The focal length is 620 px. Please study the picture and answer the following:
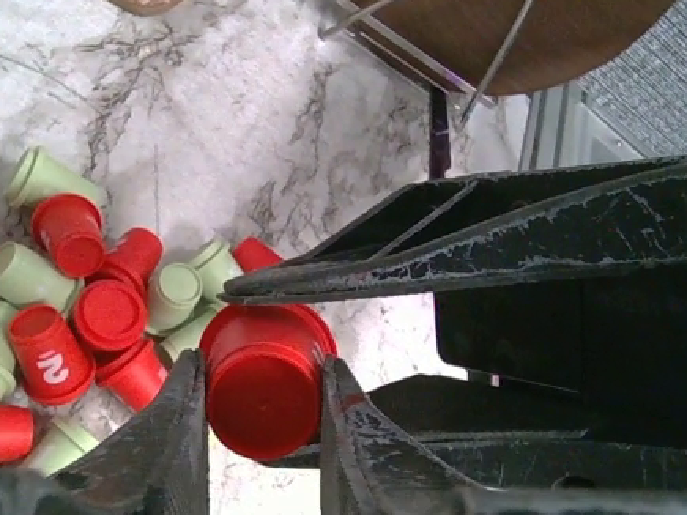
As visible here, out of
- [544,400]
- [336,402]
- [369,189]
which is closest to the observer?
[336,402]

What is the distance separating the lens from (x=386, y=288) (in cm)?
14.6

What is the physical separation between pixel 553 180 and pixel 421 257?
48 mm

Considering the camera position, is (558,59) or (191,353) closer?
(191,353)

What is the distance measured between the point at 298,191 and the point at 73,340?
21.4 cm

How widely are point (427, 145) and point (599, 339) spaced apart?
410mm

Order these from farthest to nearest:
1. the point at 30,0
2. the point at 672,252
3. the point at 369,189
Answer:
the point at 369,189 → the point at 30,0 → the point at 672,252

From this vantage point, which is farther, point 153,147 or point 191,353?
point 153,147

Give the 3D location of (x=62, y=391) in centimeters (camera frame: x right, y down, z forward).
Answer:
(-13.5, 6.4, 28.1)

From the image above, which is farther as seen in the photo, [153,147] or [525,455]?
[153,147]

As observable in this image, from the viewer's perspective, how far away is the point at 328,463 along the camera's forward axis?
0.113 m

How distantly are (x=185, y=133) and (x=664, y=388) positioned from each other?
33.8 centimetres

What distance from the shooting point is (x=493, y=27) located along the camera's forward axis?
51.7 centimetres

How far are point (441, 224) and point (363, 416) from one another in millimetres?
82

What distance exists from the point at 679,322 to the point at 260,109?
0.362 metres

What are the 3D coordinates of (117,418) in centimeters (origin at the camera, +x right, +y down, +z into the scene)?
(-12.1, 8.6, 31.6)

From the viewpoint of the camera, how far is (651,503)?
0.114ft

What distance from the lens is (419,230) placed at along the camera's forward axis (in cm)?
16.8

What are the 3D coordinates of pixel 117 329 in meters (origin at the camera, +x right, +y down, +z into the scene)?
(-0.112, 0.036, 0.294)

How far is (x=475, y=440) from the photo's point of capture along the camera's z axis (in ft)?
0.488

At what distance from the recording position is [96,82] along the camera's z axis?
0.390 metres

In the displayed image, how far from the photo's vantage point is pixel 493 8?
19.87 inches

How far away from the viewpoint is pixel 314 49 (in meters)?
0.522
